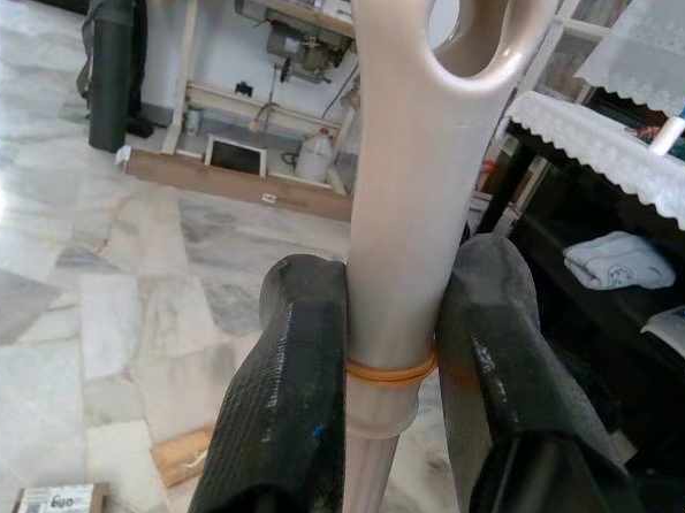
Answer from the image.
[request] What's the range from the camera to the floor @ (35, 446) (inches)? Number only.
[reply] 33.6
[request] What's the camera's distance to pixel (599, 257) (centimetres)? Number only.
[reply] 111.9
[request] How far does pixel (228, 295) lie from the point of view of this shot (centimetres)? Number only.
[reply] 135.3
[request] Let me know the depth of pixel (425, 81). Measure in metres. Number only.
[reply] 0.084
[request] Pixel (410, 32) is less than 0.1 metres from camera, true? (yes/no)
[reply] yes
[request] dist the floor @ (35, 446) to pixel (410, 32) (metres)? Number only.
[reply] 1.037
